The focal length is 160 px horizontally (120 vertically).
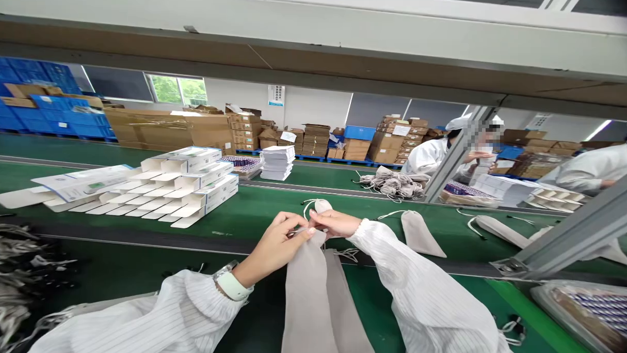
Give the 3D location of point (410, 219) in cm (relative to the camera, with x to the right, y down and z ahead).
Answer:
(29.3, 17.3, 48.4)

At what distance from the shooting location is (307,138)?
3.178 metres

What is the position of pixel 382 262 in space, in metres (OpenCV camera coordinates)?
(0.102, 0.168, 0.237)

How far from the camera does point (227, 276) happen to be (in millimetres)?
190

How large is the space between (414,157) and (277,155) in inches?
35.77

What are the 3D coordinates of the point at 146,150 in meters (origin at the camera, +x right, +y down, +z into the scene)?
(-1.067, -0.220, 1.030)

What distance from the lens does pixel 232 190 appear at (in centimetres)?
55.6

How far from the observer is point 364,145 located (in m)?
3.199

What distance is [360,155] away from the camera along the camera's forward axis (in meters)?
3.308

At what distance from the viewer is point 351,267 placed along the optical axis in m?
0.324

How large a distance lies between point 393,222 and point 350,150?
118.92 inches

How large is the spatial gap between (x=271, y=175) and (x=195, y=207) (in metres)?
0.328

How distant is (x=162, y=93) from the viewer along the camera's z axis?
7.032 meters

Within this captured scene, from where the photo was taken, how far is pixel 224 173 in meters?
0.523

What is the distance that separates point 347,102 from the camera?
393.7 cm
